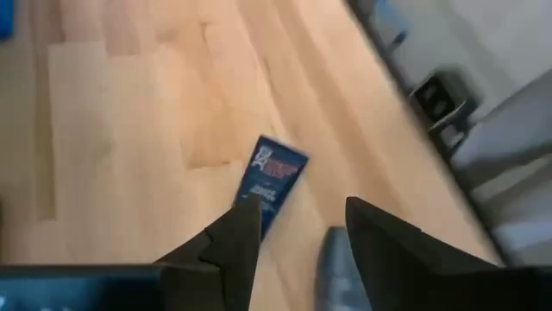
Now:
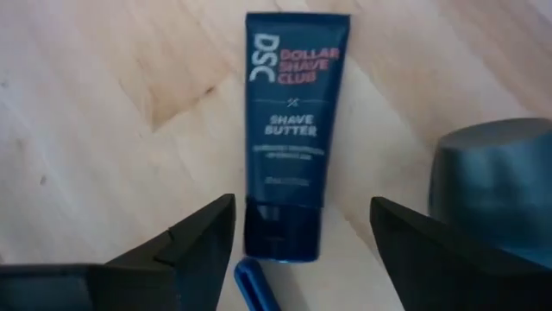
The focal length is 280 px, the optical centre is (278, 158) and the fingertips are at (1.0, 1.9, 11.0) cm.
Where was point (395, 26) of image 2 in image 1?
[329, 169]
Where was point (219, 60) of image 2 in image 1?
[237, 150]
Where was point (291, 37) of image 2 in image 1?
[278, 155]
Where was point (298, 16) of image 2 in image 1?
[286, 147]
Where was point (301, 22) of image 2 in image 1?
[286, 150]
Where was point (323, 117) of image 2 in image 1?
[280, 195]
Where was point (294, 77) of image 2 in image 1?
[272, 172]
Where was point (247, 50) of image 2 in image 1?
[254, 151]
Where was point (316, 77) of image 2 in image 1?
[283, 177]
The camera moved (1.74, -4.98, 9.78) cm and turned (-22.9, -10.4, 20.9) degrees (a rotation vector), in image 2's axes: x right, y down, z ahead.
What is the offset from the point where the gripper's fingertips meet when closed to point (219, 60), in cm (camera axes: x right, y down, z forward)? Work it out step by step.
Match in image 1: (237, 150)
Lens distortion: small
With the camera's turn undone = (237, 150) rotated by (22.9, 10.4, -20.9) degrees = (265, 41)
Parallax in x = 265 - 219 = 46 px
Pixels from centre = 265 - 278 = -13 px
Depth = (focal length * move right - pixels from centre * move ahead) / parallax = (280 * 1.74 - (-13) * 9.78) / 46 = (487.2 - (-127.14)) / 46 = 614.34 / 46 = 13.4 cm
Right of the camera = (x - centre x) * depth / focal length = (219 - 278) * 13.4 / 280 = -2.8 cm
Down from the camera = (y - centre y) * depth / focal length = (60 - 158) * 13.4 / 280 = -4.7 cm
From the fingertips = (right, down, depth) - fingertips = (-2.8, -4.7, 13.4) - (1.0, 1.9, 11.0) = (-3.8, -6.6, 2.4) cm
Is that point where the fingertips would close? no
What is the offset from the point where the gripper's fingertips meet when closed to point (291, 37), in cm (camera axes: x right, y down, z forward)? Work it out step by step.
Match in image 1: (278, 155)
Lens distortion: small
With the camera's turn undone = (278, 155) rotated by (22.9, 10.4, -20.9) degrees = (308, 28)
Parallax in x = 308 - 291 = 17 px
Pixels from centre = 308 - 278 = 30 px
Depth = (focal length * move right - pixels from centre * move ahead) / parallax = (280 * 1.74 - 30 * 9.78) / 17 = (487.2 - 293.4) / 17 = 193.8 / 17 = 11.4 cm
Right of the camera = (x - centre x) * depth / focal length = (291 - 278) * 11.4 / 280 = 0.5 cm
Down from the camera = (y - centre y) * depth / focal length = (37 - 158) * 11.4 / 280 = -4.9 cm
From the fingertips = (right, down, depth) - fingertips = (0.5, -4.9, 11.4) - (1.0, 1.9, 11.0) = (-0.5, -6.8, 0.4) cm
Is that point where the fingertips would close? no
